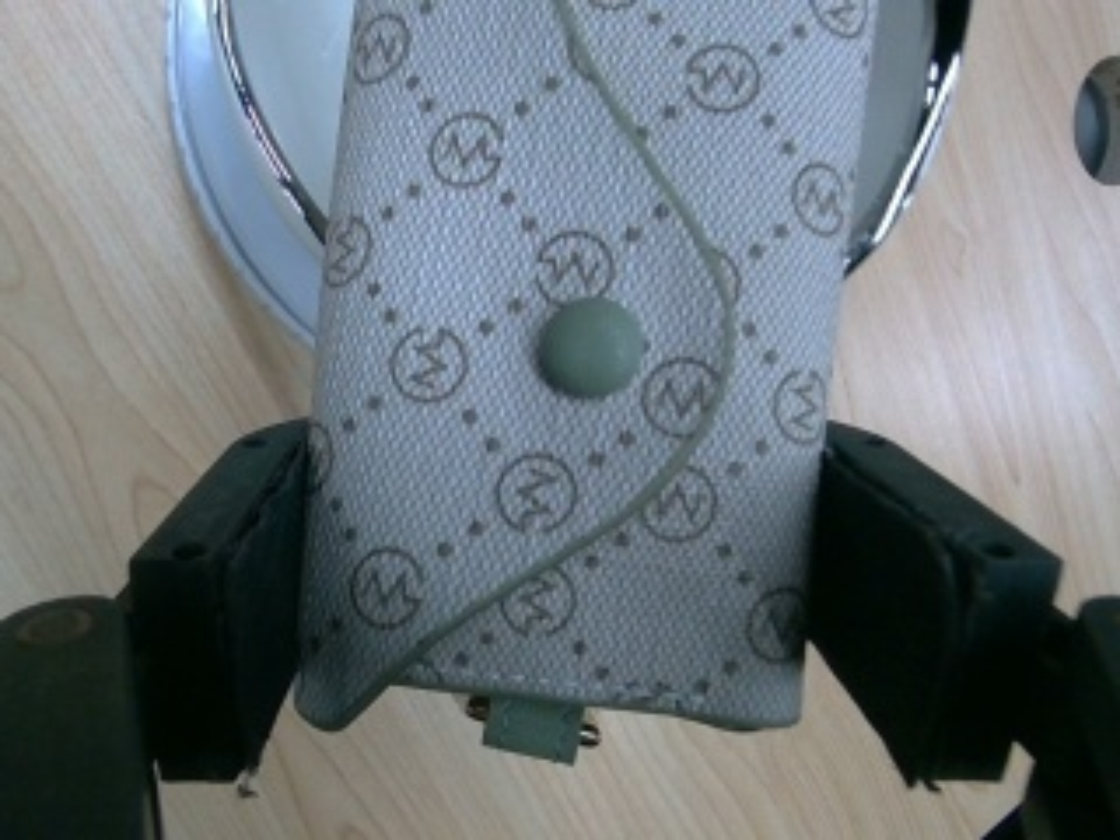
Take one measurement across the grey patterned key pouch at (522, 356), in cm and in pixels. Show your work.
Actual span ≈ 5.5 cm
Edges: (319, 338), (824, 384)
Span in pixels = √((824 - 319)² + (384 - 338)²) = 507 px
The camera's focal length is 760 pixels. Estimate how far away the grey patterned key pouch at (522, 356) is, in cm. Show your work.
Distance = focal length × actual span / span in pixels = 760 × 5.5 / 507 = 8.2 cm
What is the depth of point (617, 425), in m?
0.080
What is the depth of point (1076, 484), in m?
0.315
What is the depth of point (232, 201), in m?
0.179
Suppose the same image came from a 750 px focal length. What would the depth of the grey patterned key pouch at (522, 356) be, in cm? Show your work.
Distance = focal length × actual span / span in pixels = 750 × 5.5 / 507 = 8.1 cm
